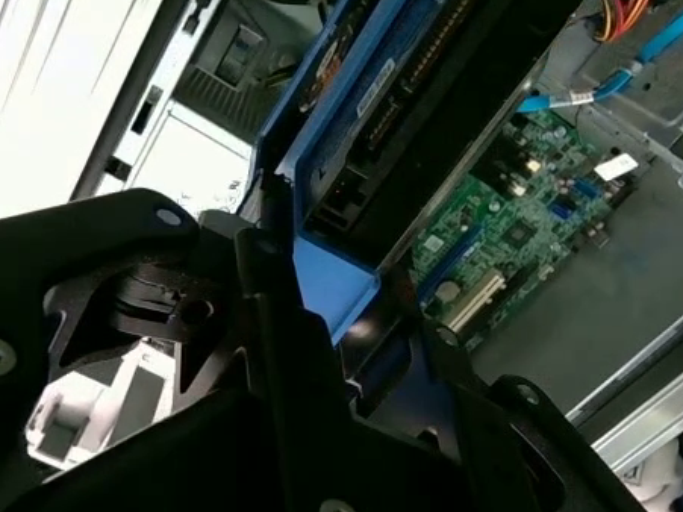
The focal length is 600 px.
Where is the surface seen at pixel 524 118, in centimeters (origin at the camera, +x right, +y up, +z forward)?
(13.1, 9.9, 44.9)

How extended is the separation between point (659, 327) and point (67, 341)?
38.4 centimetres

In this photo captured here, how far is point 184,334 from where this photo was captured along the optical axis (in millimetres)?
108

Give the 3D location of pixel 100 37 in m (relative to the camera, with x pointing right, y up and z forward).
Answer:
(-0.112, 0.102, 0.270)

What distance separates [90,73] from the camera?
27.8cm

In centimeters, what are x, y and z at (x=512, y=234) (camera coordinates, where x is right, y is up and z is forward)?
(13.8, 1.7, 50.3)

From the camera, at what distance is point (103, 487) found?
0.199ft

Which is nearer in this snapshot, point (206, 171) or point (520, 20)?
point (520, 20)

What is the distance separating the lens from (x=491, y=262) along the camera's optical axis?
51.6cm

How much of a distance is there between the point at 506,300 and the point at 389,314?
1.383 ft

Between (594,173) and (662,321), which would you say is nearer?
(662,321)

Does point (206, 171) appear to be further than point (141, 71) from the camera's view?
Yes

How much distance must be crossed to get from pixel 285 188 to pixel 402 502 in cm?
8.8

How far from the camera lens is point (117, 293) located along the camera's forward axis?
0.327 ft

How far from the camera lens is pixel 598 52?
0.428m

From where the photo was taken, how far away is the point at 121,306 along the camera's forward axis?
10.1cm

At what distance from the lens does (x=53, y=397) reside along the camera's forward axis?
0.581 meters

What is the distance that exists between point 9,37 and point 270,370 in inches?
10.44

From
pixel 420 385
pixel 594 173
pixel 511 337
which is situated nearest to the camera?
pixel 420 385

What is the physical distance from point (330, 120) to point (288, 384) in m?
0.090

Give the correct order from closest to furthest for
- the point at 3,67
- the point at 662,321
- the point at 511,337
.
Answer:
the point at 3,67
the point at 662,321
the point at 511,337

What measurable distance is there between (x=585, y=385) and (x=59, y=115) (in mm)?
374

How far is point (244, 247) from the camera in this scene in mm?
111
